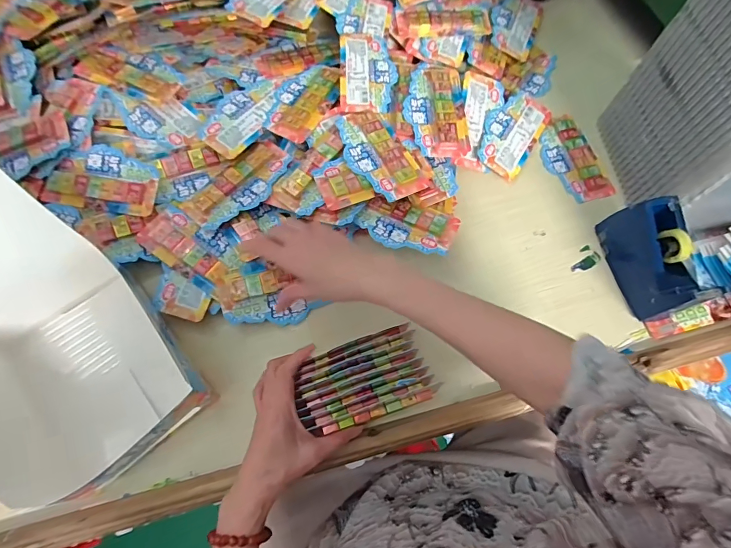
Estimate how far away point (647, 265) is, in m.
0.454
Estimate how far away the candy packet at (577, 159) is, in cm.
57.5
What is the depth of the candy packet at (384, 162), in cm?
50.4
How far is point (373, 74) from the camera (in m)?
0.553
